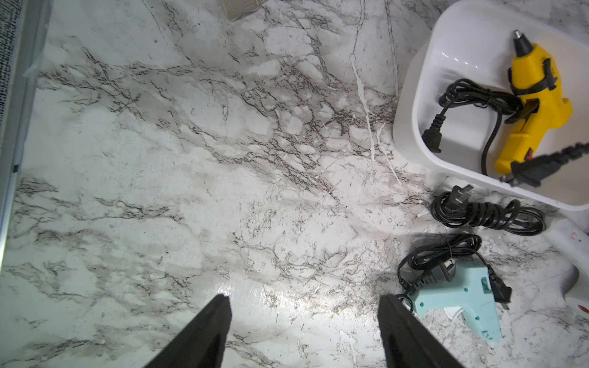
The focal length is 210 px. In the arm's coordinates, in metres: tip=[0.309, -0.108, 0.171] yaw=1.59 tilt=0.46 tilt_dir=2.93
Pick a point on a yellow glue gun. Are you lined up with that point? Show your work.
Yellow glue gun: at (535, 105)
Spot straight below the gripper: (286, 228)
Gap right in the image ≈ 0.293 m
Gap up in the image ≈ 0.136 m
Image right, in the arm's axes = (cos(yaw), sin(yaw)) = (cos(1.59), sin(1.59)) = (-0.019, 1.000)
Image up, in the arm's axes = (-sin(yaw), cos(yaw)) = (-1.000, -0.019)
Move = gap right * image right + gap up * image up = 0.293 * (-0.019, 1.000) + 0.136 * (-1.000, -0.019) = (-0.142, 0.290) m
Target = tip + move = (0.309, -0.108) + (-0.142, 0.290) = (0.167, 0.182) m
Length of the move = sqrt((-0.142)^2 + 0.290^2) = 0.323 m
Lined up (within 0.02 m)? 0.323 >= 0.02, so no
